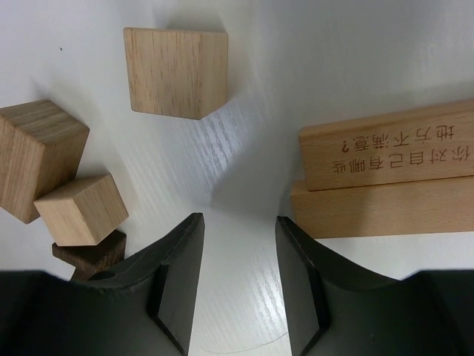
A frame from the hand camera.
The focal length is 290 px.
The distance from the camera to the light tan wood block near x=176, y=68 comes out to 0.10 metres.
Measured across, the light tan wood block near x=176, y=68 comes to 0.04 metres.
From the light tan wood block near x=176, y=68 to the tan cube near x=86, y=209 it is 0.09 metres.
